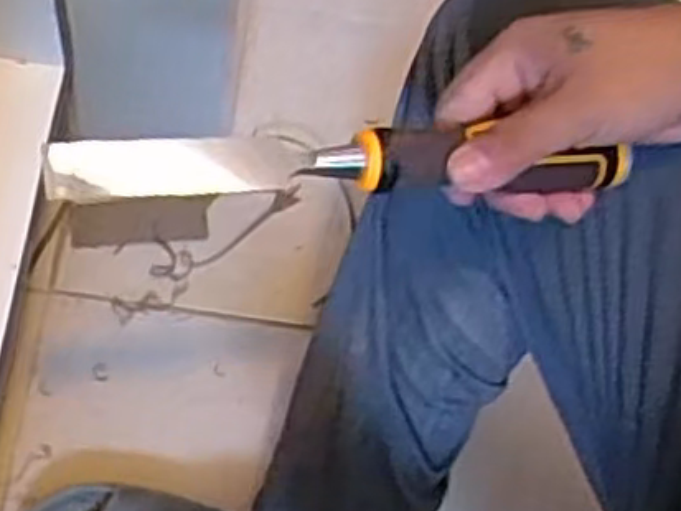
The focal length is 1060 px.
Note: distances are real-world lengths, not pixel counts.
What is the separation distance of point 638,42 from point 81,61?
19.29 inches

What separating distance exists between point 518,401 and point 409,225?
0.733 ft

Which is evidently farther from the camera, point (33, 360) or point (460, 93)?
point (33, 360)

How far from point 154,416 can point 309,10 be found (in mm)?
397

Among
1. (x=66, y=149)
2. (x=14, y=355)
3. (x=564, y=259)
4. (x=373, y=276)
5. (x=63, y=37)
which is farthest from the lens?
(x=14, y=355)

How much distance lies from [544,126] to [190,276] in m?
0.446

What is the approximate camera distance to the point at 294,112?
3.121 ft

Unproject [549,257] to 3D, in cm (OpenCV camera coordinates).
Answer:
(10.9, 0.2, 57.9)

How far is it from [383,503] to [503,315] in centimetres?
14.5

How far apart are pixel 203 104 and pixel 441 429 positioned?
1.176ft

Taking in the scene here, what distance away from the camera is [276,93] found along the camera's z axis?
943mm

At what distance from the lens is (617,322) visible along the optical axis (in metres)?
0.544

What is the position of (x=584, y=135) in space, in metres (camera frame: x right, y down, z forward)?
(0.104, -0.051, 0.479)

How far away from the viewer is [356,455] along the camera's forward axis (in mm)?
661

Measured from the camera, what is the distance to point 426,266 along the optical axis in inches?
24.18

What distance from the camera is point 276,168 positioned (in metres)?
0.477

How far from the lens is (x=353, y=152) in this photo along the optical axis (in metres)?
0.487

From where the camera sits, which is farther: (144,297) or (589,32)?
(144,297)

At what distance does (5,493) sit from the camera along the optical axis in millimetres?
774

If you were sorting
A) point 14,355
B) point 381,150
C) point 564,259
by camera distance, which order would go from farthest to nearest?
point 14,355 > point 564,259 > point 381,150

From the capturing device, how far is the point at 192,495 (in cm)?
79.2

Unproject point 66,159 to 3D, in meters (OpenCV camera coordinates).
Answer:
(-0.116, -0.041, 0.442)

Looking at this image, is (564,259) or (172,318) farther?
(172,318)
